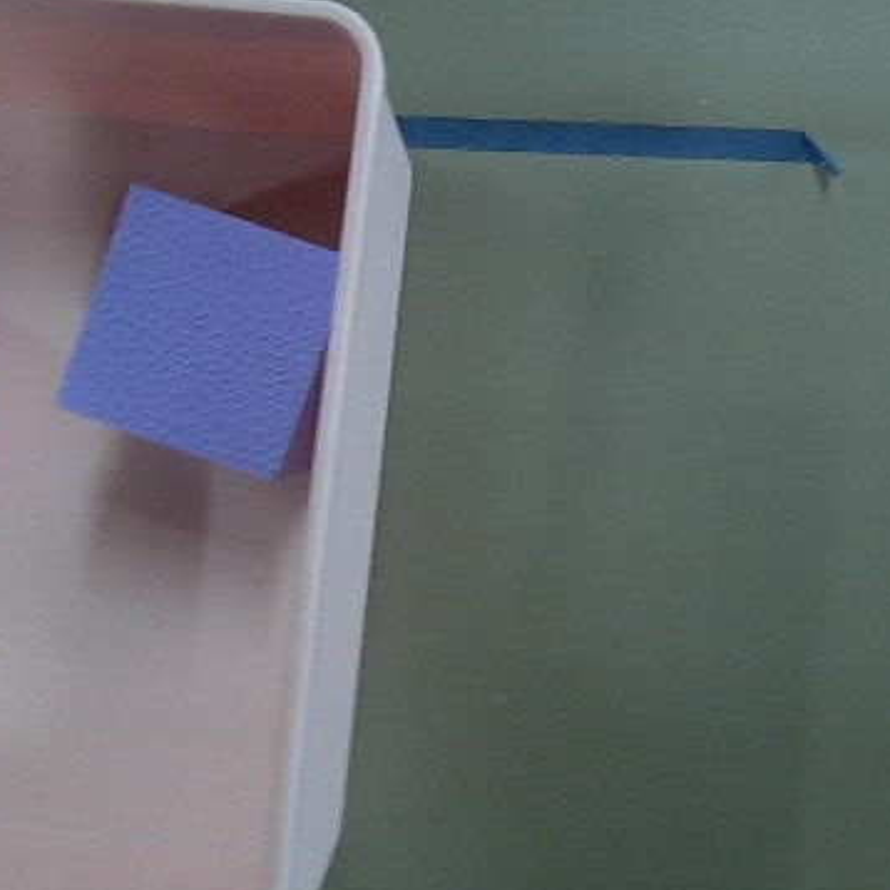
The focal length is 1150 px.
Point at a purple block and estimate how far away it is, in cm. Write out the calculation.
Position in the image: (200, 346)
Edges: (177, 449), (253, 226)
Size in pixels = √((253 - 177)² + (449 - 226)²) = 236 px
Actual size ≈ 6.1 cm
Depth = focal length · actual size / size in pixels = 1150 · 6.1 / 236 = 29.7 cm
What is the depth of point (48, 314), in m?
0.355
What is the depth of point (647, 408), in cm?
35.9
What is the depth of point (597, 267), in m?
0.358
